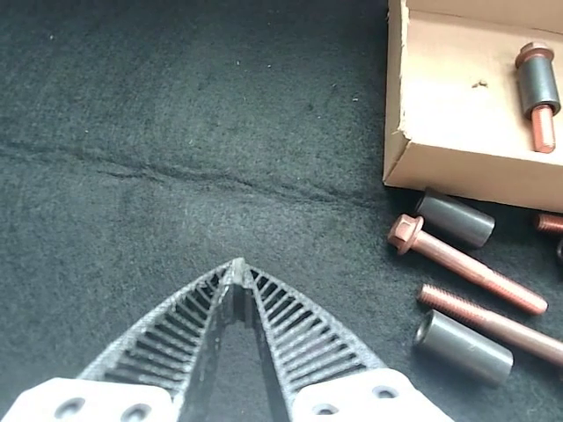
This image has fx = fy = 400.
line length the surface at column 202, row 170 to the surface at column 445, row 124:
13.2 cm
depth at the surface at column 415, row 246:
18.1 cm
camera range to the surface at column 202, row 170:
19.4 cm
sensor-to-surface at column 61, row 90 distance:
20.3 cm
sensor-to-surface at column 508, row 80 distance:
23.6 cm
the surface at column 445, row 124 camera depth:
21.7 cm
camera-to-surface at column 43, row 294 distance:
16.3 cm
